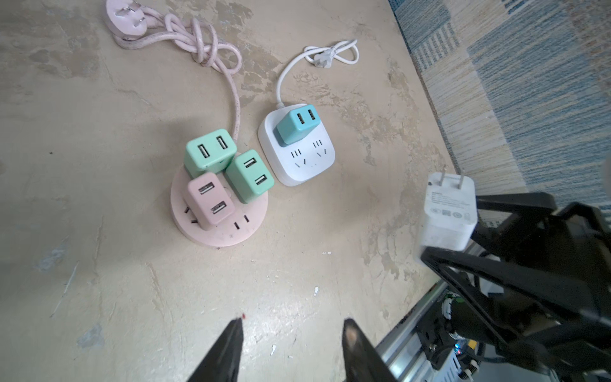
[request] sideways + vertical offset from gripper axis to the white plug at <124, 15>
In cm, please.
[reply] 17.3 centimeters left / 13.6 centimeters up
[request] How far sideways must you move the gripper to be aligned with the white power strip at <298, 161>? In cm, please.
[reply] 0.9 centimeters right
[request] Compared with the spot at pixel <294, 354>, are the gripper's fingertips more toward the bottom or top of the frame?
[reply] top
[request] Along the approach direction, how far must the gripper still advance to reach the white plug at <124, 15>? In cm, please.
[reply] ~21.5 centimeters
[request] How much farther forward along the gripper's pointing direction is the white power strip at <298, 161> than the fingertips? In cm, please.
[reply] ~20.6 centimeters
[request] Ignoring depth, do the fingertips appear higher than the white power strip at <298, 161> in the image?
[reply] no
